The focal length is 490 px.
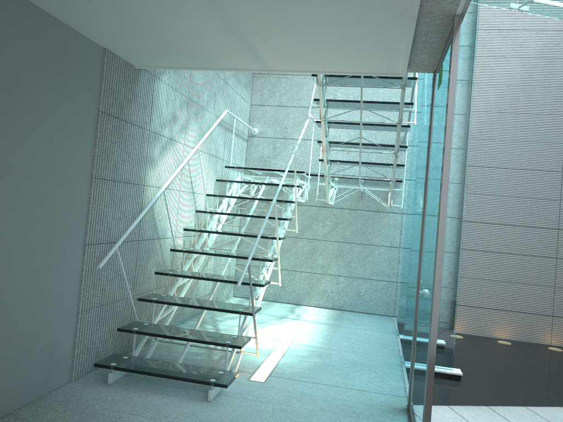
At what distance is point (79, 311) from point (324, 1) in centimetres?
221

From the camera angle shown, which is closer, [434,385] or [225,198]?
[434,385]

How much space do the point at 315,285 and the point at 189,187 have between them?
2.25m

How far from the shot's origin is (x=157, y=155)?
3.73 metres

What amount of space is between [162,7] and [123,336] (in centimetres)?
228

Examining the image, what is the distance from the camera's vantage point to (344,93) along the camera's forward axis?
19.5ft

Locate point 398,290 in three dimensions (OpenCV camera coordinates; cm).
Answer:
(124, 102, 515)

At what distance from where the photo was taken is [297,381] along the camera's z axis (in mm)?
3228

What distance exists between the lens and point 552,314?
524cm

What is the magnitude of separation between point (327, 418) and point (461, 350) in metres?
2.45

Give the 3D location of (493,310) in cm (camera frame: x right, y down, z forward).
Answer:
(232, 127, 533)

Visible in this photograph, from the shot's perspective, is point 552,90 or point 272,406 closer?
point 272,406

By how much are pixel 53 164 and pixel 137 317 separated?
4.37 ft

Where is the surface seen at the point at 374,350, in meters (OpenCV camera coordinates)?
(0.79, 1.33, 4.16)

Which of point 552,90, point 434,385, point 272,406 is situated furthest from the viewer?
point 552,90

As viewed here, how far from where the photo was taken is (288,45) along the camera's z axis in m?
2.63

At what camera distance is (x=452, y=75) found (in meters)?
2.15

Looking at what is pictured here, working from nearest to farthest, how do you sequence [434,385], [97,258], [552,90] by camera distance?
[97,258], [434,385], [552,90]

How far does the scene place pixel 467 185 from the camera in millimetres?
5455

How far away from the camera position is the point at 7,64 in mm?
2215

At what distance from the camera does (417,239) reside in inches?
129

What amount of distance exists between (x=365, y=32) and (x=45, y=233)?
193 cm

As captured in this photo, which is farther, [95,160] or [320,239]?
[320,239]
